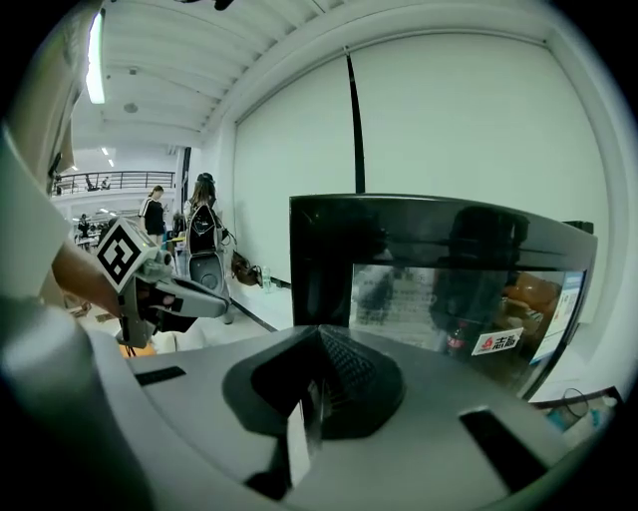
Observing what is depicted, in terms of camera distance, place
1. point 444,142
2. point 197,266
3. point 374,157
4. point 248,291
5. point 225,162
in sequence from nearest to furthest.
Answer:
point 444,142
point 374,157
point 197,266
point 248,291
point 225,162

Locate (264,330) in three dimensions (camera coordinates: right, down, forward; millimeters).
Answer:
(-555, 790, 1347)

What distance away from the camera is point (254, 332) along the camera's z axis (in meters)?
1.31

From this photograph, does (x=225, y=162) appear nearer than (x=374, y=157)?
No

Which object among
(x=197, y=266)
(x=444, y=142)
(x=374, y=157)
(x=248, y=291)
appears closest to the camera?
(x=444, y=142)

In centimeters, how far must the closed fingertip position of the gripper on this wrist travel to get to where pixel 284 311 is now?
115.3

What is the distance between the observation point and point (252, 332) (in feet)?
4.27

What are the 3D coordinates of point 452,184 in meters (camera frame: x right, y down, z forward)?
(0.687, -0.352, 0.596)

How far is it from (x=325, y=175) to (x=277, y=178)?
1.705 ft

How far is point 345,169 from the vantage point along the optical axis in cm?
90.1

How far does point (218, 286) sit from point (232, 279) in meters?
0.49

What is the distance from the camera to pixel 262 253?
1535 mm

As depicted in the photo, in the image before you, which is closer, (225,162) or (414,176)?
(414,176)

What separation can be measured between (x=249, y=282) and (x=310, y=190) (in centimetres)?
116.4

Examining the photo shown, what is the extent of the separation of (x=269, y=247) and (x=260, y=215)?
13.80 inches

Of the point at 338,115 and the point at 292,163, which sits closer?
the point at 338,115

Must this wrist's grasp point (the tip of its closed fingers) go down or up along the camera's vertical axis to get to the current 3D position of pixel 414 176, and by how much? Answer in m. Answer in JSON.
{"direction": "up", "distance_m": 0.475}

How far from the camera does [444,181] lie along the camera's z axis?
0.62m

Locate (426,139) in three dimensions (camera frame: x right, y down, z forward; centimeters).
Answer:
(59.0, -62.7, 61.8)

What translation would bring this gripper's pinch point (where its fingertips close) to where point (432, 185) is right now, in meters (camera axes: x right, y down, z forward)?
(0.608, -0.411, 0.555)

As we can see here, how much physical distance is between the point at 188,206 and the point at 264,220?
76.3 cm

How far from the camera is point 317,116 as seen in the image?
3.072 feet

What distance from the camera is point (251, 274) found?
1.55 m

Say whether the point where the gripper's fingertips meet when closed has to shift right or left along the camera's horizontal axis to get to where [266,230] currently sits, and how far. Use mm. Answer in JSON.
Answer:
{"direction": "left", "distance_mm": 529}

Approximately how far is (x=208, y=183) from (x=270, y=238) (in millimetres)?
819

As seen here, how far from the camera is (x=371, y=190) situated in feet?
2.88

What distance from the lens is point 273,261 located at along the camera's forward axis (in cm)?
145.0
